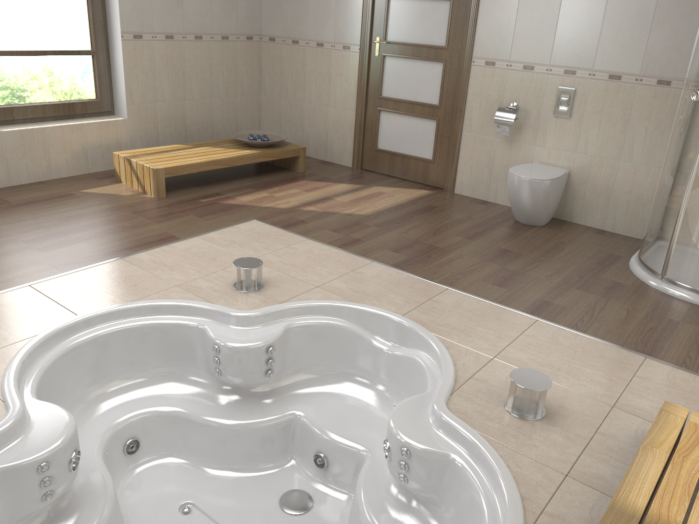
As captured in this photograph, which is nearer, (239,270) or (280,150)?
(239,270)

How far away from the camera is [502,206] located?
4727 millimetres

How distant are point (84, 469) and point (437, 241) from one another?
7.86ft

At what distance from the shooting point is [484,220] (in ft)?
14.3

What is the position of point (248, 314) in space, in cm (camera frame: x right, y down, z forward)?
(-47, 24, 278)

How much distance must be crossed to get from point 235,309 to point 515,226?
2.27 m

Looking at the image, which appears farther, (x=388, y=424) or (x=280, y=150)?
(x=280, y=150)

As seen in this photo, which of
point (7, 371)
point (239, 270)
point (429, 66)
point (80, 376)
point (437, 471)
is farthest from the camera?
point (429, 66)

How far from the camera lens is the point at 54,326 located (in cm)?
256

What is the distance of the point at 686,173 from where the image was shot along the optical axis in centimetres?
321

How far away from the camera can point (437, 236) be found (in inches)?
157

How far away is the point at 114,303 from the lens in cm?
283

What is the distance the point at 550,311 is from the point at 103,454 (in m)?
2.17

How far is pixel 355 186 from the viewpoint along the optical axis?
4.99m

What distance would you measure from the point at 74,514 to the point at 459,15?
13.5ft

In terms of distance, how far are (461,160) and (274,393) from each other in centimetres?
277

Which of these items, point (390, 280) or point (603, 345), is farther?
point (390, 280)

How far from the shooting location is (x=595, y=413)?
2265 mm

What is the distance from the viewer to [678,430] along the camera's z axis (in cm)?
197

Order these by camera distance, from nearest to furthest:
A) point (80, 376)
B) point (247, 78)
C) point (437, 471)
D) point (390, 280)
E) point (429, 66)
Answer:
point (437, 471)
point (80, 376)
point (390, 280)
point (429, 66)
point (247, 78)

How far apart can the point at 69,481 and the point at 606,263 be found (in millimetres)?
3120

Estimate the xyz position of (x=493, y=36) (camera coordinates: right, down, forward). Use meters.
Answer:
(1.06, -1.66, 4.45)

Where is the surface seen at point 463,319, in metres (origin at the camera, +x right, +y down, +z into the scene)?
(0.55, 0.28, 2.90)
